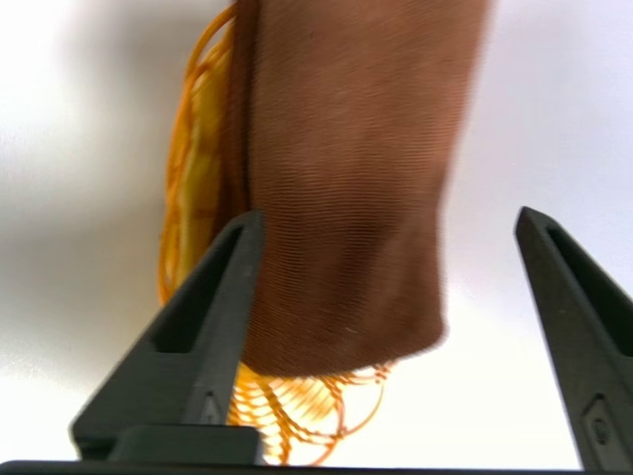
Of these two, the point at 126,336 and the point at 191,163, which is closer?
the point at 191,163

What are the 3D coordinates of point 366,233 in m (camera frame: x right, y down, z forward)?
(0.020, -0.002, 0.164)

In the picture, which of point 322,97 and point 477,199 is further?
point 477,199

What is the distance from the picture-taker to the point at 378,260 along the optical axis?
0.166 metres

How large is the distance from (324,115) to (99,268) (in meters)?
0.109

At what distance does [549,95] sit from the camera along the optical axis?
0.226m

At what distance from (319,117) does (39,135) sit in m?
0.102

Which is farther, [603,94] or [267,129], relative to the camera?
[603,94]

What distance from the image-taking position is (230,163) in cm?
16.3

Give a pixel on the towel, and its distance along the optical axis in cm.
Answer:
(349, 198), 16.1 cm

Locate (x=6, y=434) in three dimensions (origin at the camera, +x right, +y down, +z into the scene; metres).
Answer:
(-0.113, 0.072, 0.165)

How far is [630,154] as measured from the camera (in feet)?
0.796

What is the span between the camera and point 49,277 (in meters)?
0.169

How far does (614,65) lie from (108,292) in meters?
0.285

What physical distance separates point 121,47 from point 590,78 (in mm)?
237

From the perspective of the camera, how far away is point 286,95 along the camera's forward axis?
15.6 centimetres

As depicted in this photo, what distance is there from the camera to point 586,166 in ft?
0.789

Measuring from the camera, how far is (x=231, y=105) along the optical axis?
159 mm

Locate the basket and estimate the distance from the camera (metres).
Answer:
(190, 171), 0.160 metres
